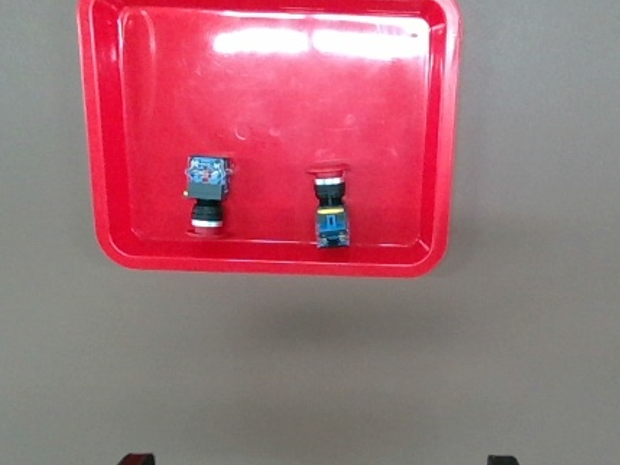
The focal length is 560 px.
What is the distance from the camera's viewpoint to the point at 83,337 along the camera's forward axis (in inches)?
23.57

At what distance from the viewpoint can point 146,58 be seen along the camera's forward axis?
0.535 m

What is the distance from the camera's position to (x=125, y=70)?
0.539 meters

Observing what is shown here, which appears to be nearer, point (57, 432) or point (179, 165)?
point (179, 165)

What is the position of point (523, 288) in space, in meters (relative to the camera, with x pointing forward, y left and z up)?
(0.550, -0.217, -0.056)

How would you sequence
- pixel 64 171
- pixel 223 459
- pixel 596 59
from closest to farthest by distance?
1. pixel 596 59
2. pixel 64 171
3. pixel 223 459

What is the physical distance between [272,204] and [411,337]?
0.196m

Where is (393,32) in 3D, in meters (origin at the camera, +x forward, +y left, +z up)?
(0.511, -0.077, 0.182)

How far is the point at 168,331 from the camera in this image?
590 mm

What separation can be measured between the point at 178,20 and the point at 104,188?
167 millimetres

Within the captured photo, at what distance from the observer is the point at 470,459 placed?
593 millimetres

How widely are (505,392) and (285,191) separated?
0.313 m

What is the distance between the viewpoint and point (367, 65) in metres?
0.520

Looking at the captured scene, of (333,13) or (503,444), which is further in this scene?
(503,444)

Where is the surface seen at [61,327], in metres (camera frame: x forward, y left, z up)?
(0.598, 0.256, -0.099)

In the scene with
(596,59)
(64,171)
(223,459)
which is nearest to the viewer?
(596,59)

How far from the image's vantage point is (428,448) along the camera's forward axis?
594mm

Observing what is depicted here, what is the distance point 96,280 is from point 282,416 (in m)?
0.239

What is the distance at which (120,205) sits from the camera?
0.555m

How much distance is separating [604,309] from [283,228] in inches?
13.31

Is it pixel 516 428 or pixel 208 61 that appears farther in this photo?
pixel 516 428

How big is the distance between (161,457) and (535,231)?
1.534 feet

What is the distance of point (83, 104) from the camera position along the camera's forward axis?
55.0 cm
